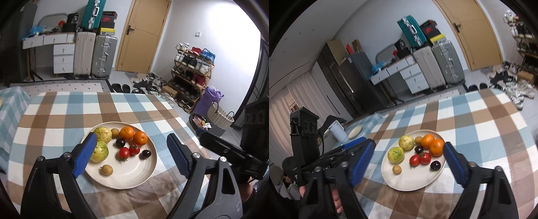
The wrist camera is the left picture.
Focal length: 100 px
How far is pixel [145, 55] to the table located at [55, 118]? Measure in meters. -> About 2.472 meters.
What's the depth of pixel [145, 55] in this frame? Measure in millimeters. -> About 2325 millimeters.
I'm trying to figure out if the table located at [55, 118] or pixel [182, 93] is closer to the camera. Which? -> The table located at [55, 118].
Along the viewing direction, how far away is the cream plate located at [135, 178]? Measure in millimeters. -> About 202 millimeters.
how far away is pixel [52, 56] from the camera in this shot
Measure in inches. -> About 54.7 inches.
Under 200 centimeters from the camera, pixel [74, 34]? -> Yep.
